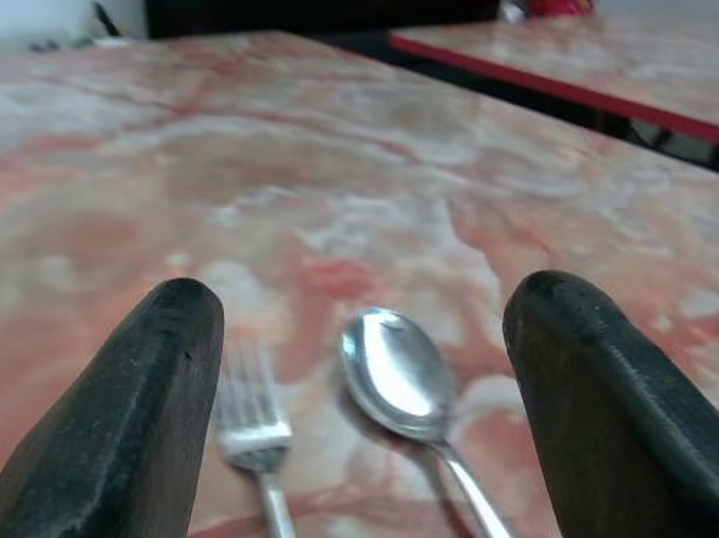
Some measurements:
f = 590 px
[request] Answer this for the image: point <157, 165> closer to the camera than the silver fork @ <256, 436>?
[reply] No.
